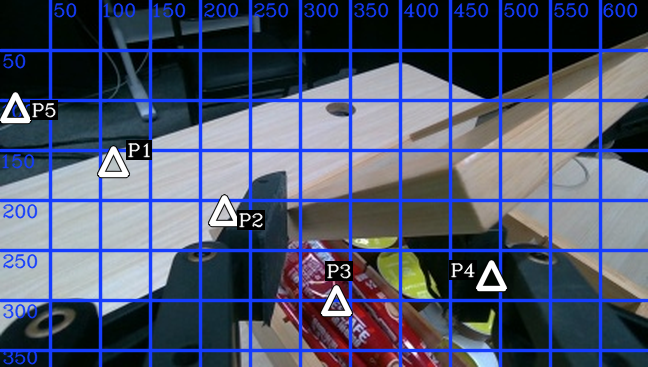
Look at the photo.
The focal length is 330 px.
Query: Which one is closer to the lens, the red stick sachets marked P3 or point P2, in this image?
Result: The red stick sachets marked P3.
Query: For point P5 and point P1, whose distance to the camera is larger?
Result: Point P5.
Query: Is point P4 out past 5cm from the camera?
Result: Yep.
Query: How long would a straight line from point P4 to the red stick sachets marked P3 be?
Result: 14.9cm.
